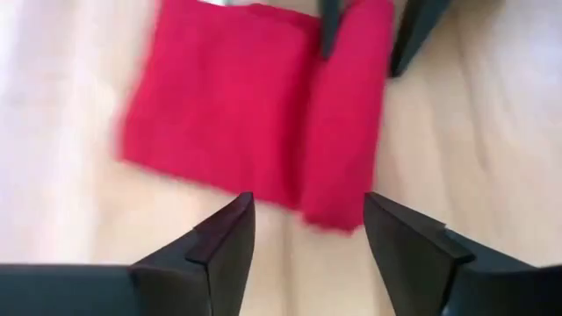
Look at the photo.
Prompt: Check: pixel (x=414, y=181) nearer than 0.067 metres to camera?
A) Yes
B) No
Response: B

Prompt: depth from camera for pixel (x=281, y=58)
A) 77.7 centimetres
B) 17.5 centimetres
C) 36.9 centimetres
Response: B

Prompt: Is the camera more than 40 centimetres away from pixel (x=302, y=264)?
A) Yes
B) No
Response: B

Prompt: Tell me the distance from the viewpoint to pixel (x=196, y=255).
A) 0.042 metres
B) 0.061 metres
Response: B

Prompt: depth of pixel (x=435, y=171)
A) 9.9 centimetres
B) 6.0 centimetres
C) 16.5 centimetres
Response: C

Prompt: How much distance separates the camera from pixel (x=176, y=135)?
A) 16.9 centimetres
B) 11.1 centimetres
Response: A

